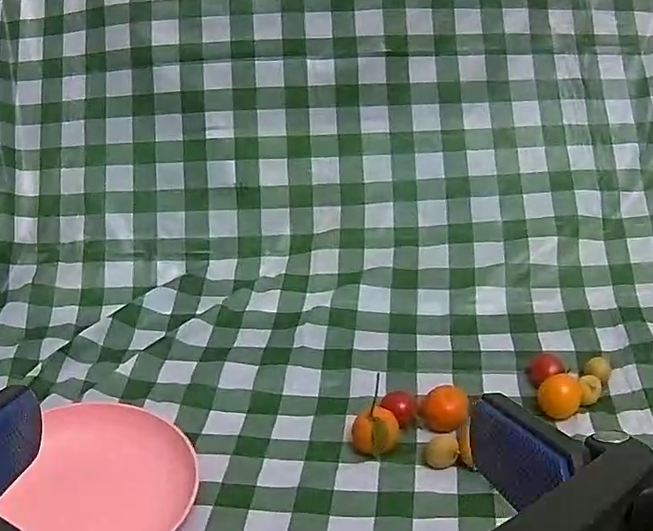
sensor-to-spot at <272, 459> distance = 530 mm.
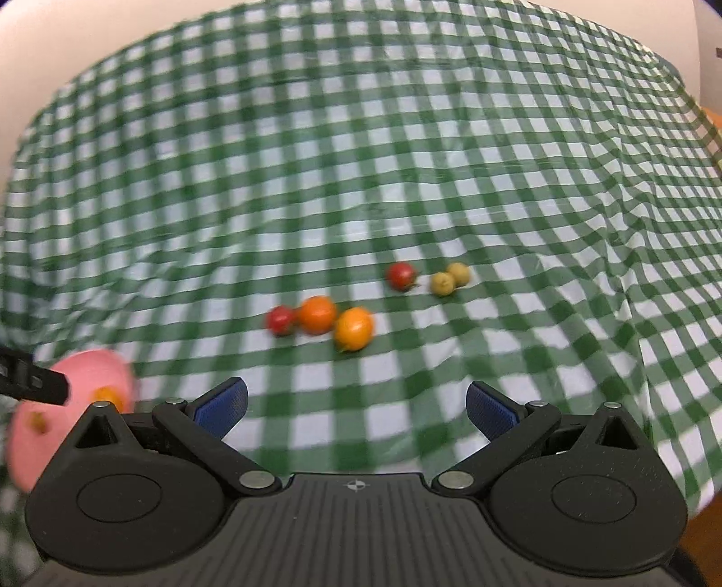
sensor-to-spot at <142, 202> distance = 496 mm.
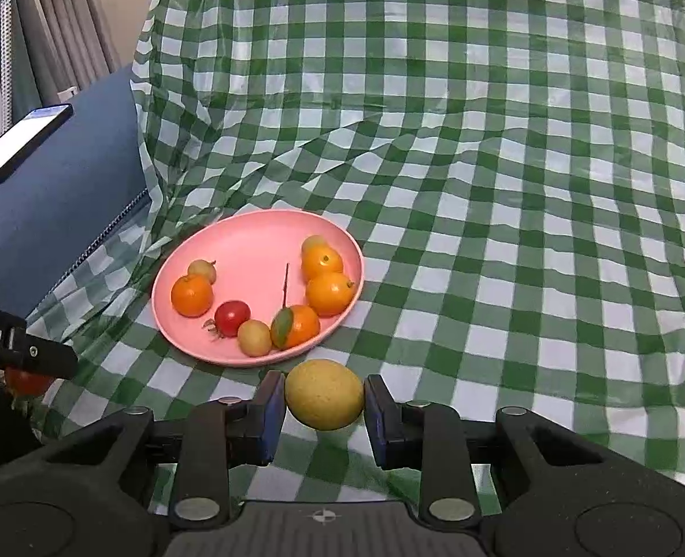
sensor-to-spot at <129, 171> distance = 481 mm.
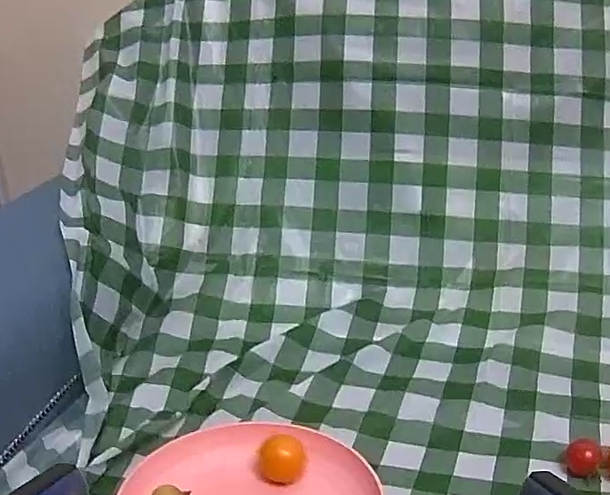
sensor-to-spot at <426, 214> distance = 761 mm.
